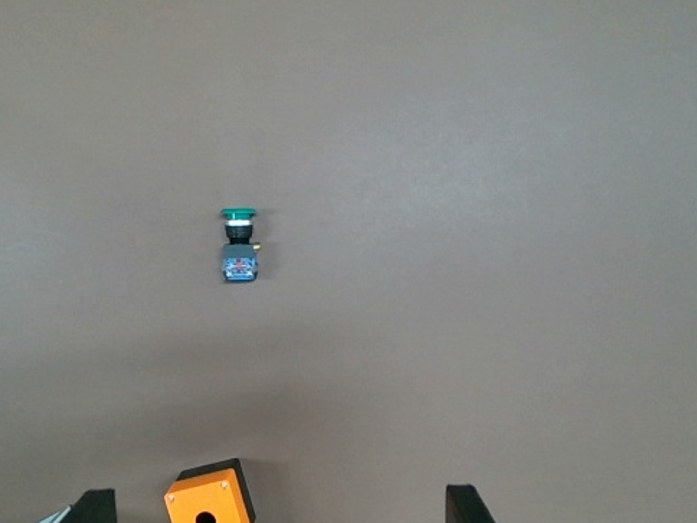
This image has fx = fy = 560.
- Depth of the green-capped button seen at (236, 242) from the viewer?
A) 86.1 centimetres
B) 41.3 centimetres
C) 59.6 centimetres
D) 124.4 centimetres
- C) 59.6 centimetres
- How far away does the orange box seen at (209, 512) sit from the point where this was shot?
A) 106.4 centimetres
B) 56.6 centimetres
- B) 56.6 centimetres
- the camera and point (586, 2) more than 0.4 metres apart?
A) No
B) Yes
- B) Yes
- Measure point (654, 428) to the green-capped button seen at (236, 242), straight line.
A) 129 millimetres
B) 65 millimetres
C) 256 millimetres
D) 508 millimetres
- D) 508 millimetres
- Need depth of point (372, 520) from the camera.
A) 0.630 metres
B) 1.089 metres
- A) 0.630 metres
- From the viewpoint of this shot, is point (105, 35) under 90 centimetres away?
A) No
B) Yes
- B) Yes
